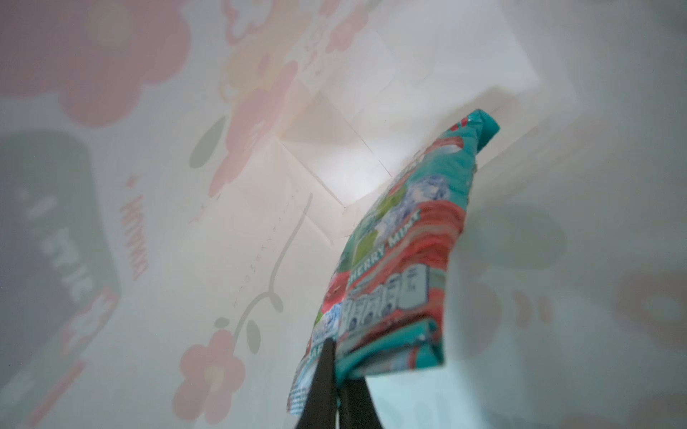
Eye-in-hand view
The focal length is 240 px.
> Could you estimate how far the inner teal-red packet at [402, 241] is from the camera? Report lengths in inches. Reply in plain English.
Depth: 3.4 inches.
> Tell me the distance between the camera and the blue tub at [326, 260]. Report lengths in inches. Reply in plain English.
No blue tub in view, so I can't say.
> What's the distance between the spot at [345, 347] and the spot at [391, 276]? Report lengths in inches. Reply in plain English.
I'd say 1.0 inches.
> How far does the spot at [322, 344] lie from the point of view of this shot? Report lengths in inches. Reply in plain English.
Estimated at 4.0 inches.
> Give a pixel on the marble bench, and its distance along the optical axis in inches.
I can't see the marble bench here.
